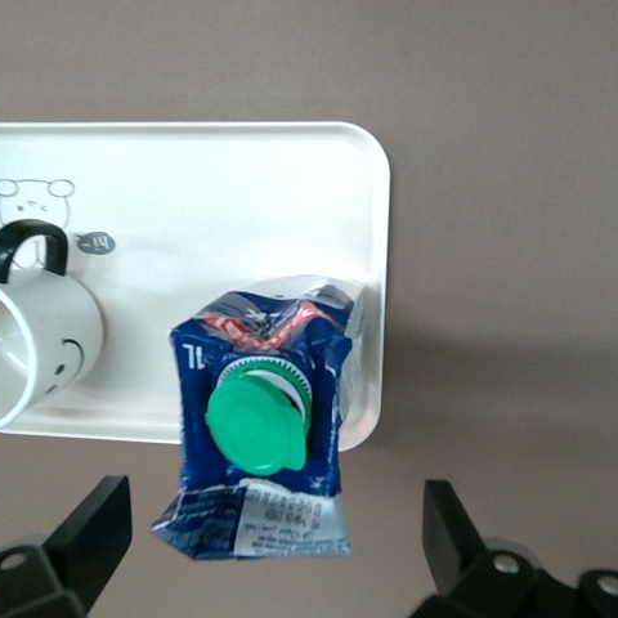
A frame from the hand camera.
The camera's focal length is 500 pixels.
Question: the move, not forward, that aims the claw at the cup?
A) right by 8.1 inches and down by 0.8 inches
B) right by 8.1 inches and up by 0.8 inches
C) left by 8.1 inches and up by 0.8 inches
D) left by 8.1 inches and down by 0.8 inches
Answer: C) left by 8.1 inches and up by 0.8 inches

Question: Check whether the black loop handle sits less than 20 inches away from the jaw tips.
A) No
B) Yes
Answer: B) Yes

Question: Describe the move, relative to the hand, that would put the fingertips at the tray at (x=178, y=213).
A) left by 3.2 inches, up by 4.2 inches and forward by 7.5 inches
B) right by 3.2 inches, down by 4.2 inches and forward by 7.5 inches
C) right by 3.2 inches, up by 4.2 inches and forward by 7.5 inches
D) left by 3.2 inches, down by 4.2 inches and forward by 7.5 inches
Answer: A) left by 3.2 inches, up by 4.2 inches and forward by 7.5 inches

